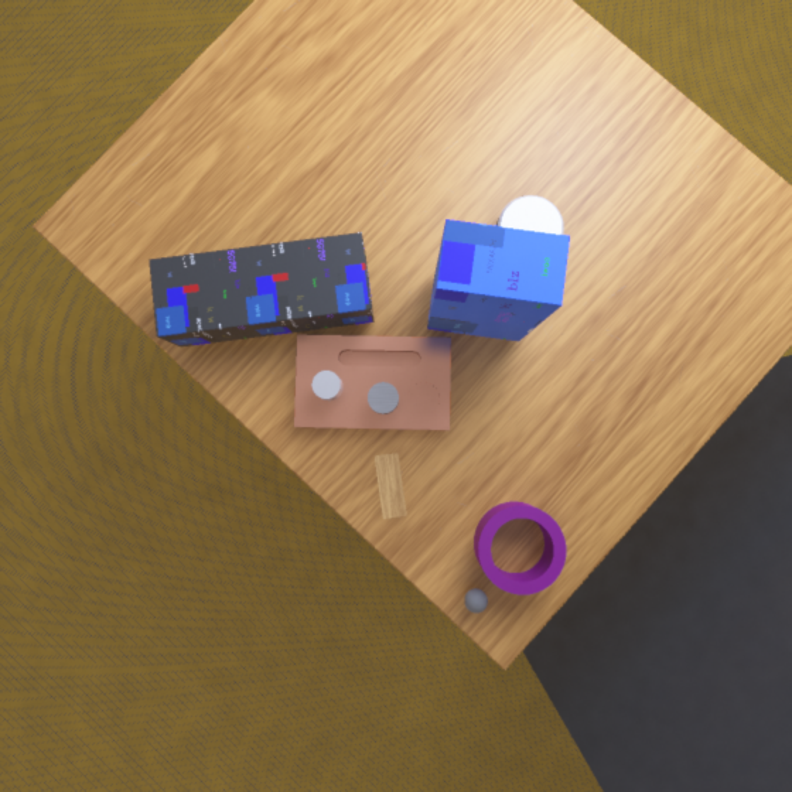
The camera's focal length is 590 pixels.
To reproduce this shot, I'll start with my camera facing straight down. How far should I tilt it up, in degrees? about 4 deg
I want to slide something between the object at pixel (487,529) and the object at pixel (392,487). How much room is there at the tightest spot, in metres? about 0.090 meters
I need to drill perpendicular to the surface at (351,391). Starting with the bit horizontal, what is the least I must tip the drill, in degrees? about 89 deg
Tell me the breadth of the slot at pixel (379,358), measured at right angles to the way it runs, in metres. about 0.021 meters
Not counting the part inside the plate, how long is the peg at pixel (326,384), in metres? about 0.034 meters
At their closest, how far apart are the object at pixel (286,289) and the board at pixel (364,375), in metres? about 0.006 meters
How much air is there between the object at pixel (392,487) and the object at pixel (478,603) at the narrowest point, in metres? about 0.121 meters
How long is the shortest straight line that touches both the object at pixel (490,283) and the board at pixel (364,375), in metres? about 0.010 meters
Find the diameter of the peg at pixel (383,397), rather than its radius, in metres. about 0.039 meters
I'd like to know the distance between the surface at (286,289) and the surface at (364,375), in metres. about 0.146 meters
